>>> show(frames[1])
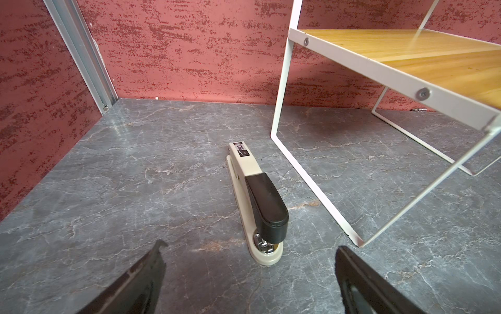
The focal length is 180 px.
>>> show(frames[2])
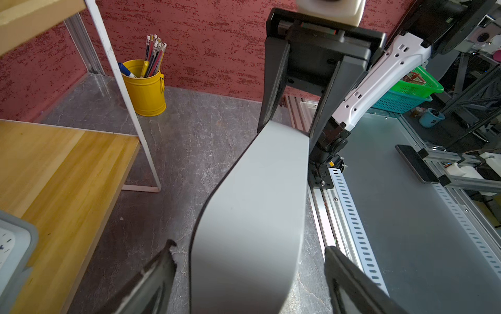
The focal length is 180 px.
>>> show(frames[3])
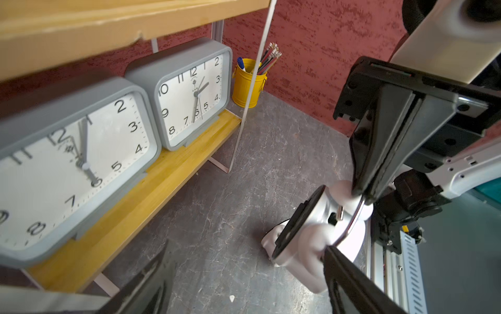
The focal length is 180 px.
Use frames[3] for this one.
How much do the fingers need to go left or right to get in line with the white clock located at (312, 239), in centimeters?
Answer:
My estimate is 4.5 centimetres to the right.
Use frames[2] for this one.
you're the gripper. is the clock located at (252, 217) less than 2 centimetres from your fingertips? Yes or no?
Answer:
no
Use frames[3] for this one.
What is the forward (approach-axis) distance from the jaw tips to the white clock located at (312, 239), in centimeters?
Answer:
Estimated 2.4 centimetres.
